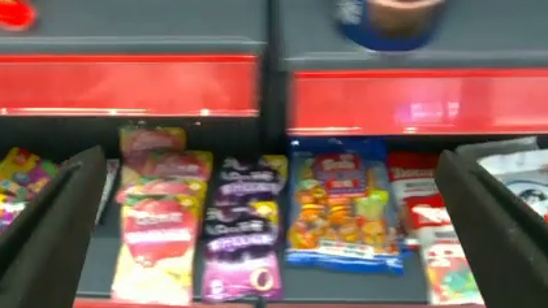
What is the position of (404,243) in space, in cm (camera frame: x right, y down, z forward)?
(18.9, 13.3, 64.0)

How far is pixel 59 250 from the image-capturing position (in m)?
0.089

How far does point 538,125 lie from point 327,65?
5.34 inches

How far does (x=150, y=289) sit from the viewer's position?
1.906 ft

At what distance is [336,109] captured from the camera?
10.83 inches

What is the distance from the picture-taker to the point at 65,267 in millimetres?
92

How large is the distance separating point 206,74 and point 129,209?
0.409m

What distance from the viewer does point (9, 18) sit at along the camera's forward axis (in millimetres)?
282

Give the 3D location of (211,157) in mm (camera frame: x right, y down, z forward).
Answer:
(-106, 8, 725)

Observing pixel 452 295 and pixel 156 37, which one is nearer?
pixel 156 37

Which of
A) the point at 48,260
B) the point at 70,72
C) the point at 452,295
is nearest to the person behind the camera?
the point at 48,260

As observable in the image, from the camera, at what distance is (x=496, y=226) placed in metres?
0.103

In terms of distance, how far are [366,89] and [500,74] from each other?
8.0 centimetres

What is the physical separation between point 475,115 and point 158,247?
0.464 meters

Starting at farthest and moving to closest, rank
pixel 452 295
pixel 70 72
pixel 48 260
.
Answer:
pixel 452 295 > pixel 70 72 > pixel 48 260

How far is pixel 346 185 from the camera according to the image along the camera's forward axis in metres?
0.674

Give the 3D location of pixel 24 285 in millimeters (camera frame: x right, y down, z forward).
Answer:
(-46, 24, 75)

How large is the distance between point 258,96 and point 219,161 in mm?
447

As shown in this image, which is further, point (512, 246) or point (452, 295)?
point (452, 295)

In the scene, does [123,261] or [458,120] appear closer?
[458,120]

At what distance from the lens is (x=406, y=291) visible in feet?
1.968

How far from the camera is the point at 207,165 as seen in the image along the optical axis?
0.711 m

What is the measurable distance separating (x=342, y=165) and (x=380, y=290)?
0.200m
